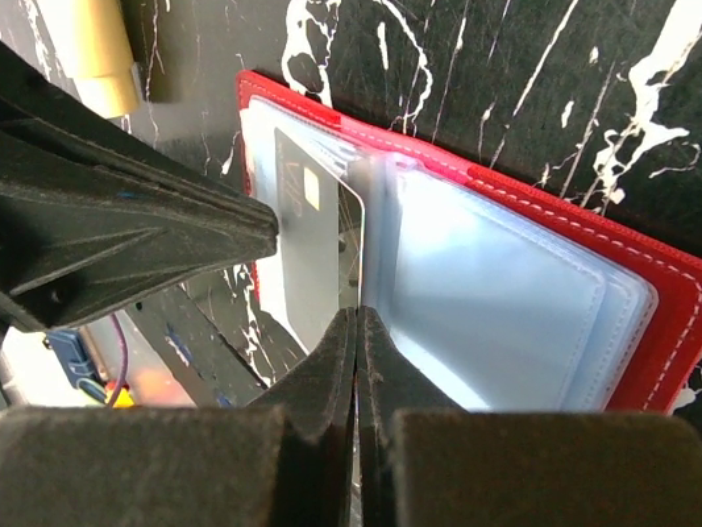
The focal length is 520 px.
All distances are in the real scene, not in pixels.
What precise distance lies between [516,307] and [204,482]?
100 mm

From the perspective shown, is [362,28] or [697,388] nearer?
[697,388]

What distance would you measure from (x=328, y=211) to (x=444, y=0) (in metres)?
0.065

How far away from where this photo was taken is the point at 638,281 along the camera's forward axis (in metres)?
0.098

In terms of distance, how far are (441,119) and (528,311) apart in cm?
5.1

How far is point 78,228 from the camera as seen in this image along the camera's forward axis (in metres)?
0.157

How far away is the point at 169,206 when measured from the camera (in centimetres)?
15.3

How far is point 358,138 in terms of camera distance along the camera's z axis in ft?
0.479

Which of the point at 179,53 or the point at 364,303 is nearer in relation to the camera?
the point at 364,303

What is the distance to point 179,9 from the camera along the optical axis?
0.201 meters

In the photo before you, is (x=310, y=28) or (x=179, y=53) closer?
(x=310, y=28)

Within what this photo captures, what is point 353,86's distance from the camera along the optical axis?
14.4 centimetres

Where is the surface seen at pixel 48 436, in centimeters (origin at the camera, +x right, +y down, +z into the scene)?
(-1.9, 1.1, 3.3)

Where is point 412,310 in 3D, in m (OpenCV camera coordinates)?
(0.018, 0.013, 0.149)

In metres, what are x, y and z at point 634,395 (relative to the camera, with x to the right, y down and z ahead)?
(0.061, 0.028, 0.109)

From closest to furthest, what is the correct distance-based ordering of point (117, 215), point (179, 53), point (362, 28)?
point (362, 28) < point (117, 215) < point (179, 53)

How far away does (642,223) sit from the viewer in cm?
9.8

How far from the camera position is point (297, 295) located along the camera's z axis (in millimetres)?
193

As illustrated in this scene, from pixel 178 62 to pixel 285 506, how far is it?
218 mm

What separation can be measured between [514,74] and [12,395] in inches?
114.58

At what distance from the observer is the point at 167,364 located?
0.445 m

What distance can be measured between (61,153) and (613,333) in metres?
0.148

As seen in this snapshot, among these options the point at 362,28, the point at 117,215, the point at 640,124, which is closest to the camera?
the point at 640,124
